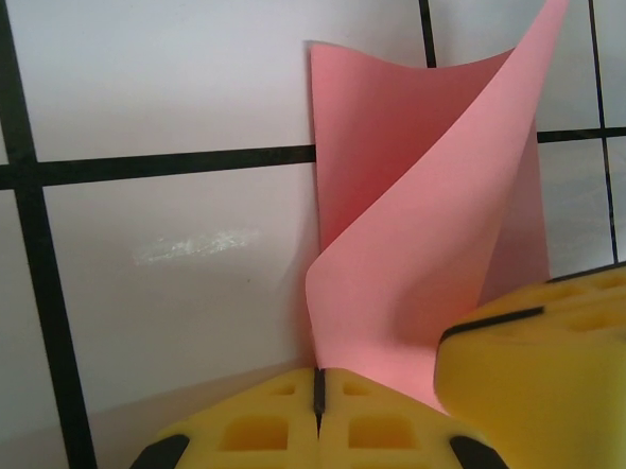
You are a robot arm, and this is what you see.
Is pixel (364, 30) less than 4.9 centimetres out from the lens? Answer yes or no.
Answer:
No
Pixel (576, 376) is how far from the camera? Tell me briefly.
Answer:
Roughly 6.7 centimetres from the viewpoint.
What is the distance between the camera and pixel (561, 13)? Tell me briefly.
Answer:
15.6 centimetres or so.
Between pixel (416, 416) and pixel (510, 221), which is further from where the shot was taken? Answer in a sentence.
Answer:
Pixel (510, 221) is the more distant one.
